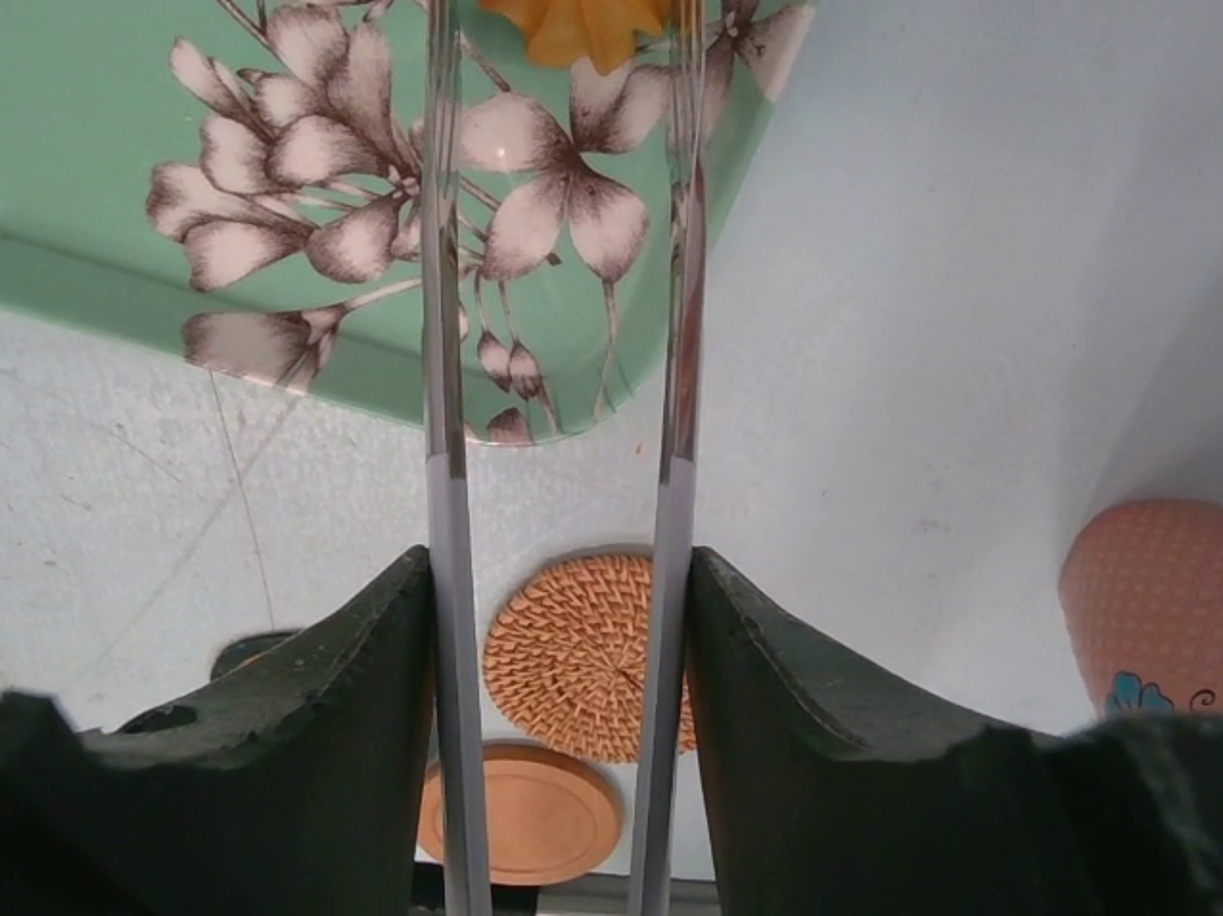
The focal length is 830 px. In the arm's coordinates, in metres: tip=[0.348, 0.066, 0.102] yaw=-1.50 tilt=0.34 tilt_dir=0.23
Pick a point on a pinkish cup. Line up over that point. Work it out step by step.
Pinkish cup: pixel (1200, 595)
Where the gripper would land: (581, 350)
Gap right in the image: about 0.160 m
Gap up in the image: about -0.047 m
Image right, in the arm's axes = (cos(yaw), sin(yaw)) = (cos(-1.50), sin(-1.50)) = (0.071, -0.997)
Image up, in the arm's axes = (-sin(yaw), cos(yaw)) = (0.997, 0.071)
Move = gap right * image right + gap up * image up = 0.160 * (0.071, -0.997) + (-0.047) * (0.997, 0.071) = (-0.035, -0.163) m
Target = tip + move = (0.348, 0.066) + (-0.035, -0.163) = (0.313, -0.097) m
Length of the move = sqrt((-0.035)^2 + (-0.163)^2) = 0.167 m
Lined up before the move (within 0.02 m)? 0.167 >= 0.02, so no
